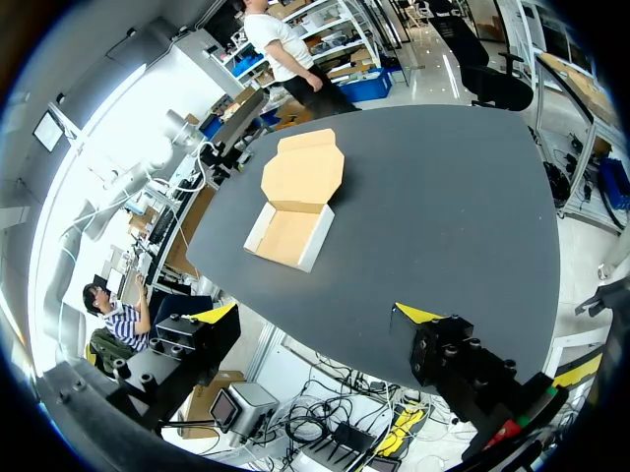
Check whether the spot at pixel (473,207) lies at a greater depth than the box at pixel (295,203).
No.
